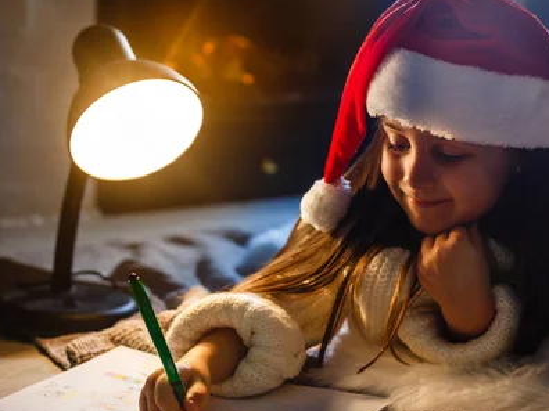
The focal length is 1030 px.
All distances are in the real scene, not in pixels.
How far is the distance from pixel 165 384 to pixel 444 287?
300 millimetres

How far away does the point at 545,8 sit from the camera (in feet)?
9.39

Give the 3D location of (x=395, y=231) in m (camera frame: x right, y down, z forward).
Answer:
(0.14, 0.03, 1.15)

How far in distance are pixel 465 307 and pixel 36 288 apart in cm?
66

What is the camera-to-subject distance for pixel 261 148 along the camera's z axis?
254 centimetres

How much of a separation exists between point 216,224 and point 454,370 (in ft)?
4.04

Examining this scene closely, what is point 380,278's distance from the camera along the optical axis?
1116 mm

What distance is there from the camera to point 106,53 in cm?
125

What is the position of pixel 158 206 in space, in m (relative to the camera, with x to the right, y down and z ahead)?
(-0.27, 0.00, 2.43)

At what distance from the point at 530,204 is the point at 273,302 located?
0.98 ft

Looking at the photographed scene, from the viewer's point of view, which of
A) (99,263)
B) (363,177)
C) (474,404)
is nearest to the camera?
(474,404)

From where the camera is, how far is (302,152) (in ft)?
8.52

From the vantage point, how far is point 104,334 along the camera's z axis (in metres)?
1.30

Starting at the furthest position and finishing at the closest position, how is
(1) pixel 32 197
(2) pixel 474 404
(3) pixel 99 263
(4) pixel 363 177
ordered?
1. (1) pixel 32 197
2. (3) pixel 99 263
3. (4) pixel 363 177
4. (2) pixel 474 404

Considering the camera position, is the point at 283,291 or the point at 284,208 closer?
the point at 283,291

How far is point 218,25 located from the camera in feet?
8.03

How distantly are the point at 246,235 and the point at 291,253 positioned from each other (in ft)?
2.59

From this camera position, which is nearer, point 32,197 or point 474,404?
point 474,404

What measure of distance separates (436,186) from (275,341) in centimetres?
23

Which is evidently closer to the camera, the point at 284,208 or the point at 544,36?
the point at 544,36

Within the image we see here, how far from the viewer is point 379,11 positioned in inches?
104

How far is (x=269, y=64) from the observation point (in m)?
2.55

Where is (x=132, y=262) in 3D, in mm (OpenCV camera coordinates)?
(-231, 92, 1695)
